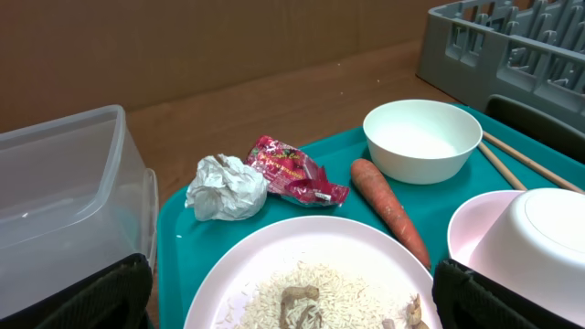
[INFO] the teal tray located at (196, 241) left-right offset relative to the gripper: Left: 9.8 cm
[INFO] distance camera to the teal tray: 29.9 cm
